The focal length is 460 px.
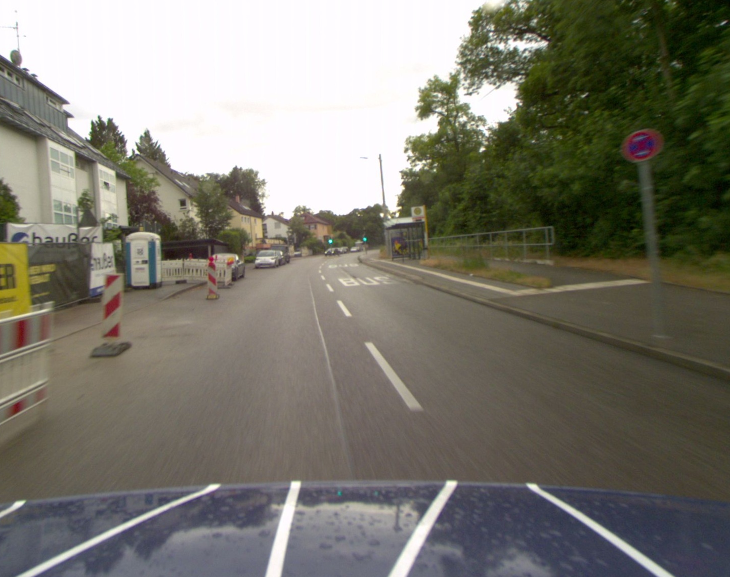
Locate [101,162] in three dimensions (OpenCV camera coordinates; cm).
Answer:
(-1819, -856, 2863)

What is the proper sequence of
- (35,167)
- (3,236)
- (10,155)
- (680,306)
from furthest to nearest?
(35,167), (10,155), (3,236), (680,306)

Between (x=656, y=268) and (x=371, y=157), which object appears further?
(x=371, y=157)

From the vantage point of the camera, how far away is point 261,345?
8031mm

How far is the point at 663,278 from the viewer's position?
40.7 feet

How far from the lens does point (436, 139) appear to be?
4766 cm

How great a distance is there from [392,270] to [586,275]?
1031 cm

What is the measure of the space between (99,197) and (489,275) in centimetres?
2544

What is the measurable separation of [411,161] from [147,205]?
26917 millimetres

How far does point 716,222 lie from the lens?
39.1 ft

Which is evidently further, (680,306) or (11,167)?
(11,167)

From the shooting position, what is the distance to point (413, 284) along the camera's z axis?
736 inches

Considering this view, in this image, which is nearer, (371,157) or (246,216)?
(371,157)

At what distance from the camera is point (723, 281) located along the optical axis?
35.3 feet

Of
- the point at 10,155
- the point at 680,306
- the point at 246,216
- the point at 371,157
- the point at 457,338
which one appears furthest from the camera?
the point at 246,216

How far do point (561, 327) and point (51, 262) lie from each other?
39.7ft

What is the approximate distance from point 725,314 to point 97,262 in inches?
639

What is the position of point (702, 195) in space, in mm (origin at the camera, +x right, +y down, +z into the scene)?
(8778, -2559, 13631)

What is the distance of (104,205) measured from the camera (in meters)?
28.7

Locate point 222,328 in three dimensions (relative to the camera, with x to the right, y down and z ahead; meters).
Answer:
(-3.18, 0.86, 9.76)

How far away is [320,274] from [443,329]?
1826 centimetres

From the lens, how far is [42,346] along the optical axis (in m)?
4.05

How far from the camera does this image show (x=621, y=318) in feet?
30.0
